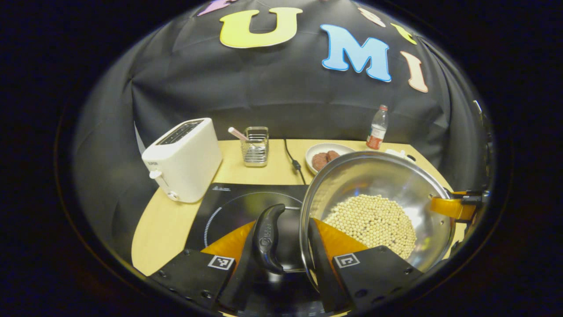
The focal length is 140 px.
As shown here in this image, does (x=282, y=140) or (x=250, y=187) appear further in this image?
(x=282, y=140)

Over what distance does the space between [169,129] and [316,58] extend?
74.8 centimetres

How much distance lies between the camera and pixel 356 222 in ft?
0.574

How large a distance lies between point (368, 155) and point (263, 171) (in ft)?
1.007

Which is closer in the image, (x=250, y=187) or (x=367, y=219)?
(x=367, y=219)

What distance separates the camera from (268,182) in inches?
15.28

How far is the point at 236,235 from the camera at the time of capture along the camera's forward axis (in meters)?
0.110

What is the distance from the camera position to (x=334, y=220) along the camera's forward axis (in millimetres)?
183

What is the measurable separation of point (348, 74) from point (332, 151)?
365 millimetres

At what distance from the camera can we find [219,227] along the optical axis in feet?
0.677

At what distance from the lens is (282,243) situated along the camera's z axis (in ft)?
0.603

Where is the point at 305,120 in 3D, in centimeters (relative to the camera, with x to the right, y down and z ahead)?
(9.7, -19.0, 55.8)

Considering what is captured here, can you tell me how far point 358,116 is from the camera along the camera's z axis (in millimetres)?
532

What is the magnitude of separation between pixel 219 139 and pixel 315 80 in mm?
505

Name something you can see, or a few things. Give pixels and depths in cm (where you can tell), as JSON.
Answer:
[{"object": "wire utensil rack", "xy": [255, 146]}, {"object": "induction cooktop", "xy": [246, 206], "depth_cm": 25.1}, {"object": "white toaster", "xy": [184, 159], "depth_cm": 26.0}, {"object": "pot", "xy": [378, 185], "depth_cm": 21.8}]

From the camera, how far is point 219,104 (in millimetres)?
486

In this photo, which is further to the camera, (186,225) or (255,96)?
(255,96)

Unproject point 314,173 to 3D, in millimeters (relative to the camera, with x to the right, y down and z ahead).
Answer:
(97, 44, 405)
